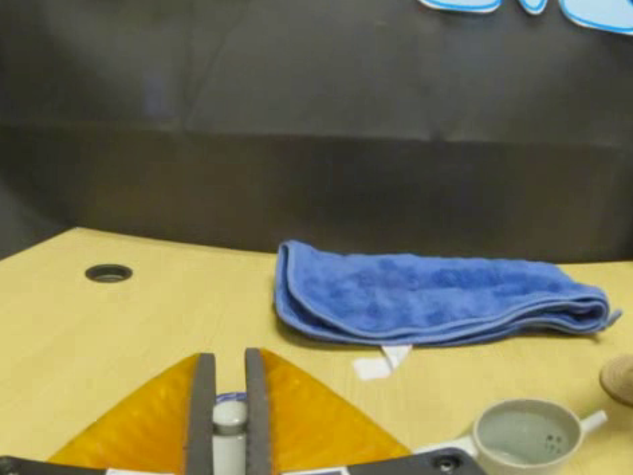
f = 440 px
Q: Tell me how far into the scene the spot at (298, 303) sits, measured from the camera. (in inches)
A: 16.1 inches
Q: distance the spot at (302, 169) and the spot at (55, 175)
(in inches)
A: 15.2 inches
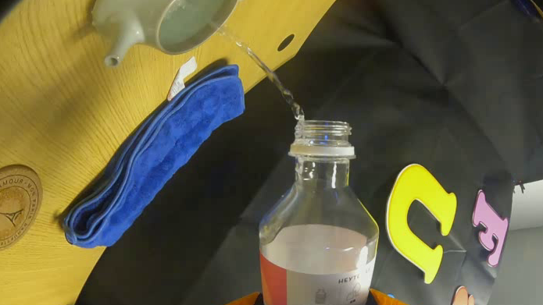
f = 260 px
Q: Tell me how far into the scene the spot at (348, 56) sits, measured from the camera. (in inches)
A: 25.9 inches
Q: distance the spot at (348, 56) and the spot at (433, 274)
(in inches)
A: 30.7 inches
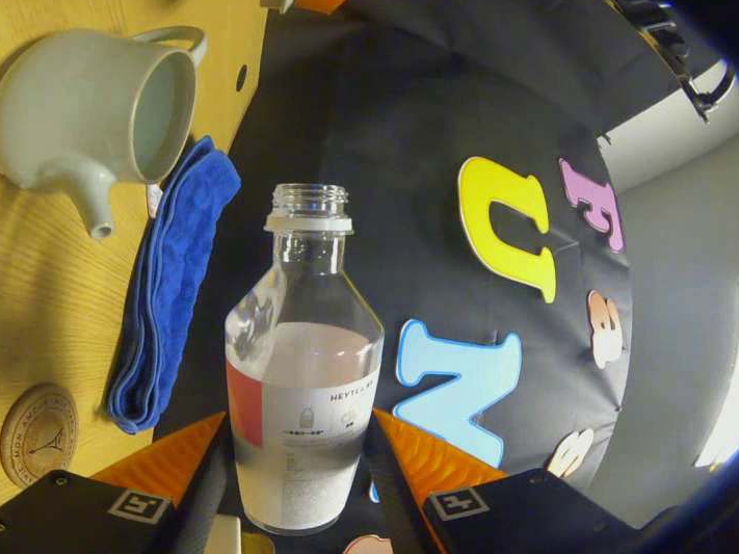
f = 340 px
Q: Tell me how far into the scene the spot at (502, 348) sits, measured from the camera. (in inches)
A: 23.1 inches
Q: distance the spot at (454, 277) and the spot at (316, 523)
(in inches)
A: 20.2 inches
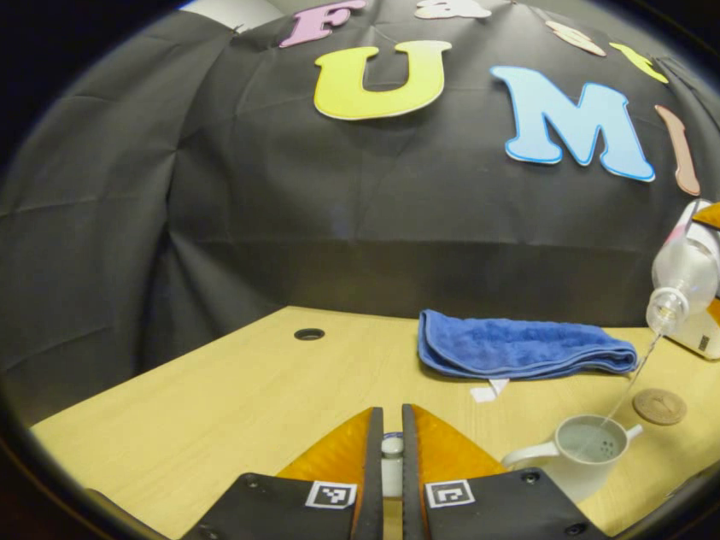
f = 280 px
Q: Tell me how far into the scene the spot at (409, 220) sits, measured from the camera. (in inches)
A: 21.3 inches
Q: distance the spot at (344, 162) and the spot at (462, 200)
(in inches)
A: 10.5 inches
